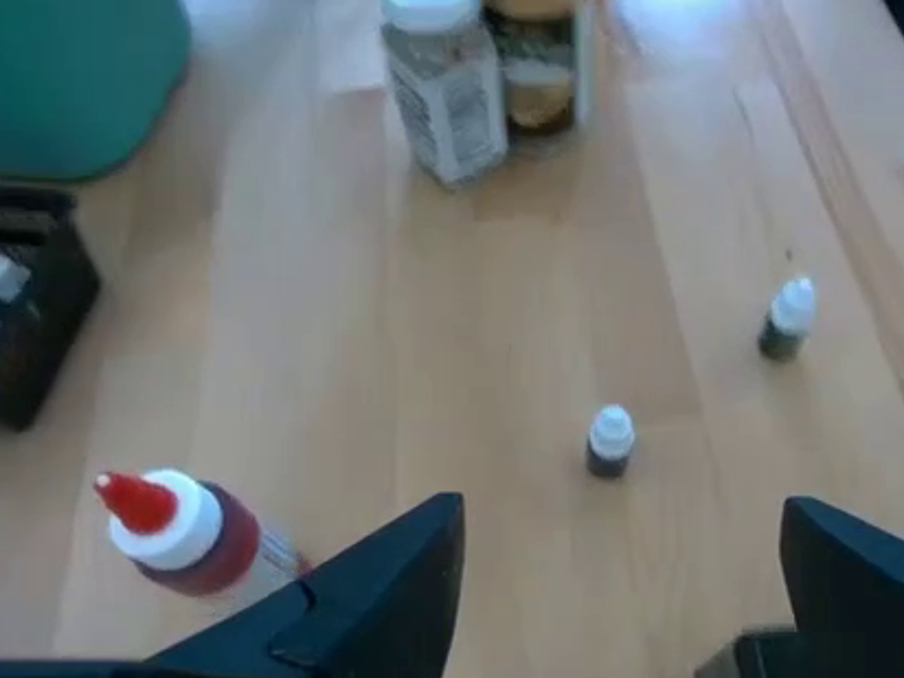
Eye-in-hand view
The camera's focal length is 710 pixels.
### Quick one: tapping the ribbed white cap at pixel (615, 435) to move it nearer the red-capped bottle at pixel (194, 540). left or right side, as seen in the image?
A) left
B) right
B

### If paper is unrolled rightward across the image from beyond both, which of the red-capped bottle at pixel (194, 540) or the ribbed white cap at pixel (615, 435) vanishes under it second?
A) the ribbed white cap
B) the red-capped bottle
A

